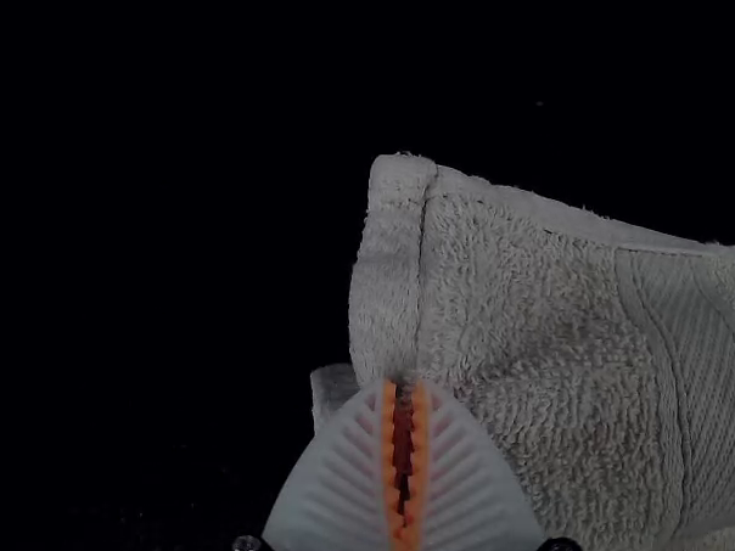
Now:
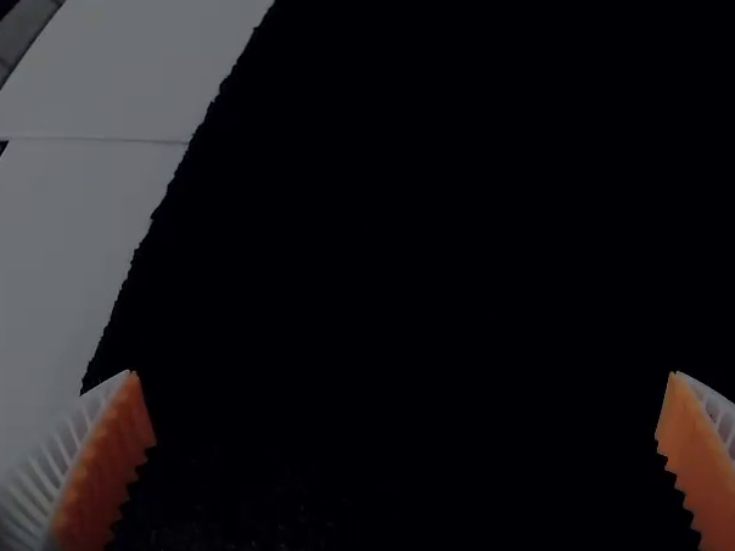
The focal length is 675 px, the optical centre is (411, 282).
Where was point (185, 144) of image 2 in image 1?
out of view
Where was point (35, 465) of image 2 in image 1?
on the gripper
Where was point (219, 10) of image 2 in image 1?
out of view
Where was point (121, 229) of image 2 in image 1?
out of view
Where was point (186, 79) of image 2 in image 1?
out of view
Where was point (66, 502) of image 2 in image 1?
on the gripper
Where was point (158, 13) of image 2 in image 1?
out of view
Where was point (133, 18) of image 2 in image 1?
out of view
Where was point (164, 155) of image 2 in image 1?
out of view
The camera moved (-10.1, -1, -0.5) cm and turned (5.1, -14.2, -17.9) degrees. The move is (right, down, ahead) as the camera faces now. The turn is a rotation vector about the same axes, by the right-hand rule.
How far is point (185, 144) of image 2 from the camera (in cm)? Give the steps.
In image 1: out of view, so can't triangulate
Depth by eye ≈ 30.1 cm
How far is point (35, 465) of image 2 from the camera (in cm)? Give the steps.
In image 1: it moves with the camera, so can't triangulate
Depth by eye ≈ 7.7 cm
